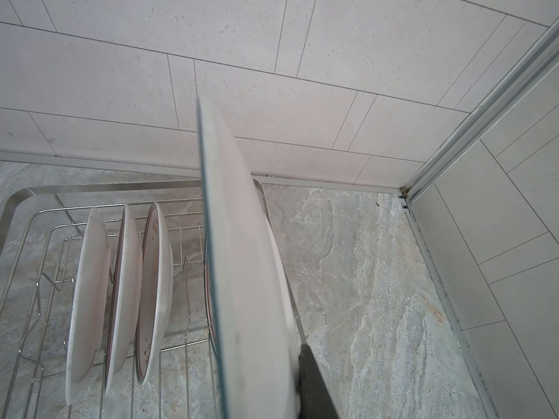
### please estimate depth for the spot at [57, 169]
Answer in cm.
43.4 cm

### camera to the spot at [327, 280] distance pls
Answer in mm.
421 mm

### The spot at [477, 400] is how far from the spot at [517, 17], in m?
0.543 m

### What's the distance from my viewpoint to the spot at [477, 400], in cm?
36.1 cm

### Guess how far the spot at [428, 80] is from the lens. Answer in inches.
16.4 in

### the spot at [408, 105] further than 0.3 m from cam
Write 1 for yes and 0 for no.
1

